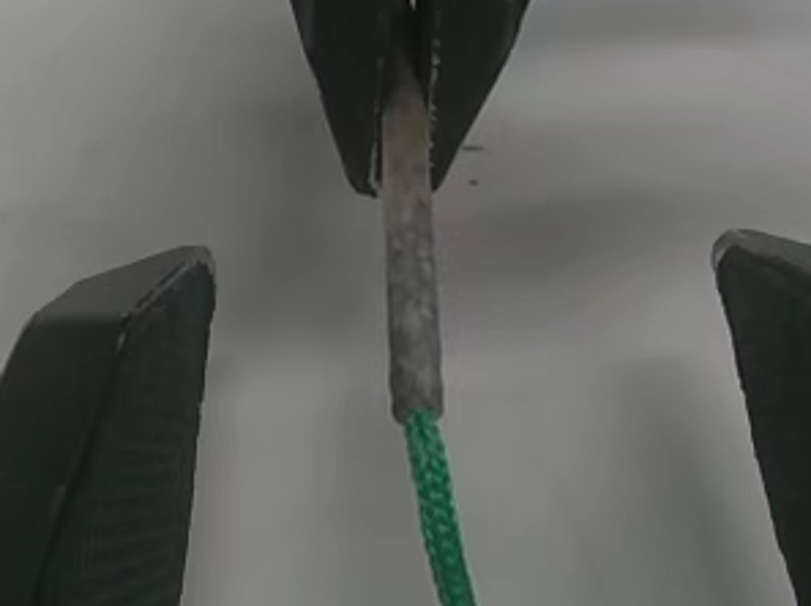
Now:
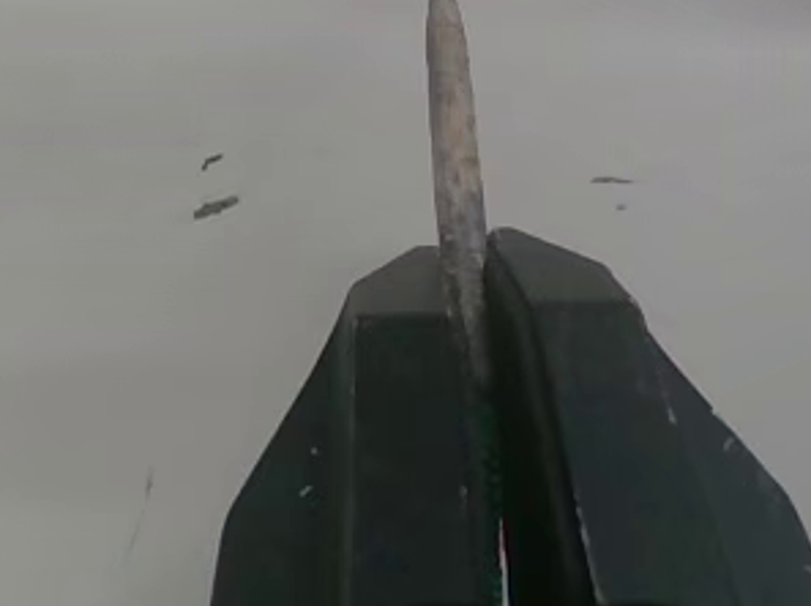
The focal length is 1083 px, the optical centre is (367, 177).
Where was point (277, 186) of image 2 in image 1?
[44, 201]
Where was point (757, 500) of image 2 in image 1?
on the gripper
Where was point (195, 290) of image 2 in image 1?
out of view
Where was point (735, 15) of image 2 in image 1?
out of view
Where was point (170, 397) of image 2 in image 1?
out of view
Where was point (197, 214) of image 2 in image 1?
out of view
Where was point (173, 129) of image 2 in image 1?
out of view
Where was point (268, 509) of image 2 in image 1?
on the gripper
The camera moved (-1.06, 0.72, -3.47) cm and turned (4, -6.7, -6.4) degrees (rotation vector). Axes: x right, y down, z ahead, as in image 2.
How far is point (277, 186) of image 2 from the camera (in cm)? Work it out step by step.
In image 1: (44, 201)
Lens distortion: small
With the camera's turn undone = (44, 201) rotated by (-4, 6.7, 6.4) degrees = (172, 247)
Shift in x = 172 − 277 = -105 px
Pixels from centre = 172 − 367 = -195 px
Depth = (focal length × move right − pixels from centre × move ahead) ÷ shift = (1083 × (-1.06) − (-195) × (-3.47)) ÷ (-105) = (-1147.98 − 676.65) ÷ (-105) = -1824.63 ÷ (-105) = 17.4 cm
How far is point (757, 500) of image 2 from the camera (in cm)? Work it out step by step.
In image 1: it moves with the camera, so can't triangulate
Estimated depth ≈ 6.6 cm
